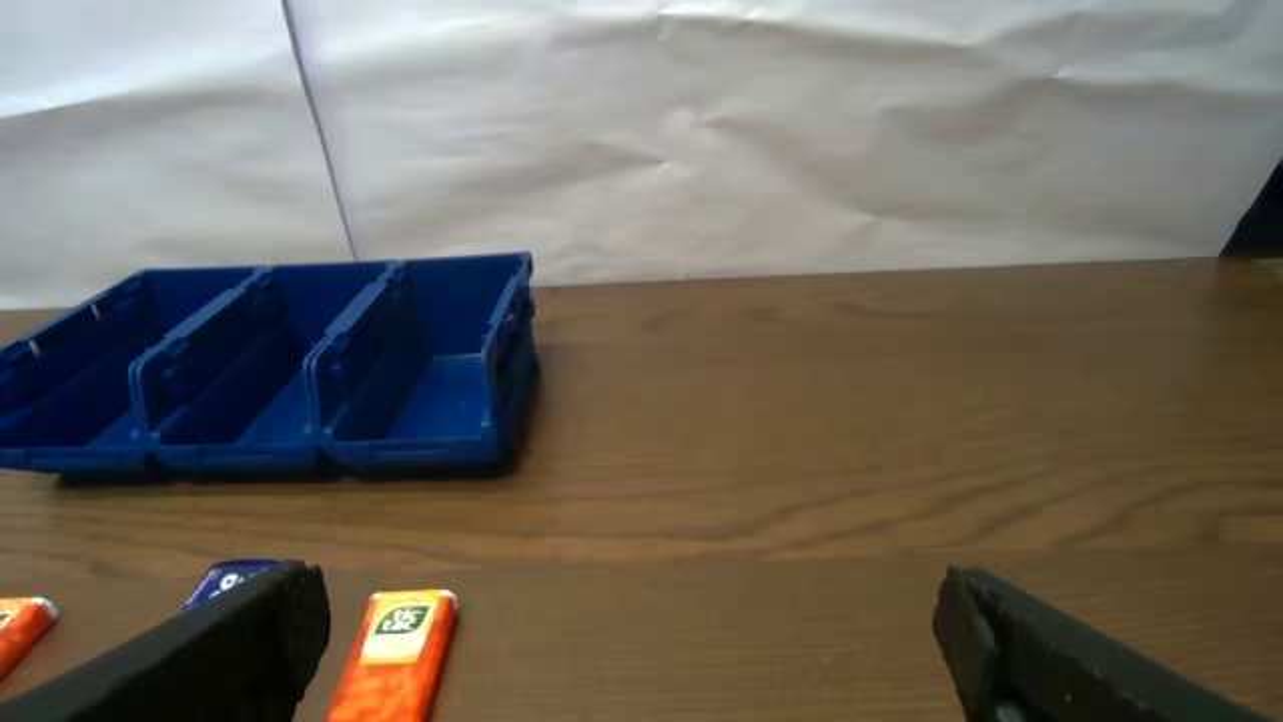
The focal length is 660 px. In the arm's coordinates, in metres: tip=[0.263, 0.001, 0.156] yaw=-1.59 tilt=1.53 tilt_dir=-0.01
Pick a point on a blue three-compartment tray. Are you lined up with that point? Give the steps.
Blue three-compartment tray: at (247, 370)
Where the gripper would land, going straight down: below the image
Gap right in the image ≈ -0.271 m
Gap up in the image ≈ 0.290 m
Image right, in the arm's axes = (cos(yaw), sin(yaw)) = (cos(-1.59), sin(-1.59)) = (-0.019, -1.000)
Image up, in the arm's axes = (-sin(yaw), cos(yaw)) = (1.000, -0.019)
Move = gap right * image right + gap up * image up = -0.271 * (-0.019, -1.000) + 0.290 * (1.000, -0.019) = (0.295, 0.265) m
Target = tip + move = (0.263, 0.001) + (0.295, 0.265) = (0.558, 0.266) m
Distance to move = sqrt(0.295^2 + 0.265^2) = 0.397 m
Lined up (within 0.02 m)? 0.397 >= 0.02, so no
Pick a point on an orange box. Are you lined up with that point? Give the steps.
Orange box: at (389, 680)
Where the gripper would land, going straight down: below the image
Gap right in the image ≈ -0.107 m
Gap up in the image ≈ 0.081 m
Image right, in the arm's axes = (cos(yaw), sin(yaw)) = (cos(-1.59), sin(-1.59)) = (-0.019, -1.000)
Image up, in the arm's axes = (-sin(yaw), cos(yaw)) = (1.000, -0.019)
Move = gap right * image right + gap up * image up = -0.107 * (-0.019, -1.000) + 0.081 * (1.000, -0.019) = (0.083, 0.105) m
Target = tip + move = (0.263, 0.001) + (0.083, 0.105) = (0.346, 0.106) m
Distance to move = sqrt(0.083^2 + 0.105^2) = 0.134 m
Lined up (within 0.02 m)? 0.134 >= 0.02, so no
